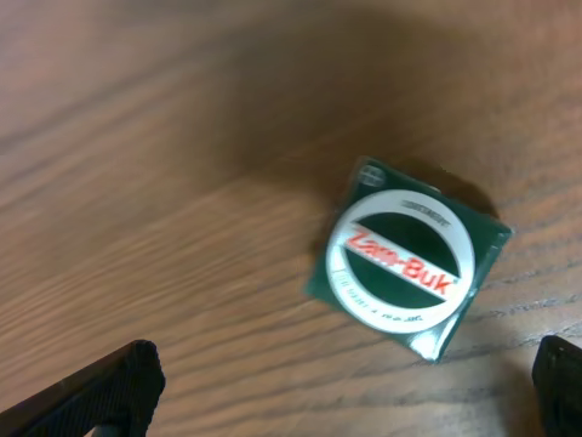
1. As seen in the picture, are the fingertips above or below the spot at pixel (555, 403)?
above
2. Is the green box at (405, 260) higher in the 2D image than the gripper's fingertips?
yes
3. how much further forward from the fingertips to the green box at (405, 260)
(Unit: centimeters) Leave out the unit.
5.6
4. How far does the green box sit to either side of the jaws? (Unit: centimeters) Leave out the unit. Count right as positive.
2.6
